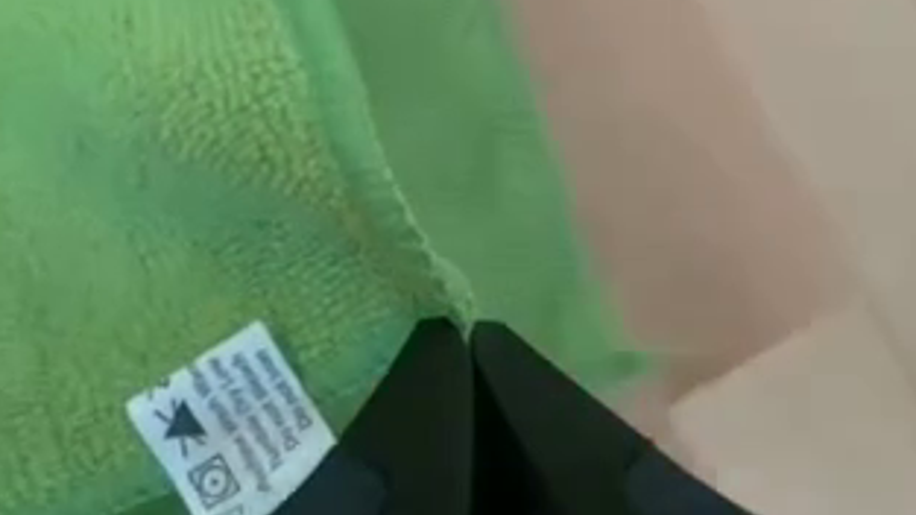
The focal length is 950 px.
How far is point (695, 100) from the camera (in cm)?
18.4
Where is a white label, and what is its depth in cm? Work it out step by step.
Location: (226, 434)
Opposite edges: (170, 479), (306, 393)
Apparent size = sqrt((306 - 170)^2 + (479 - 393)^2) = 161 px
Physical size ≈ 2.5 cm
Distance from the camera = focal length * physical size / apparent size = 950 * 2.5 / 161 = 14.8 cm
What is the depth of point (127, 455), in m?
0.149
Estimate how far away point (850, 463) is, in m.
0.172
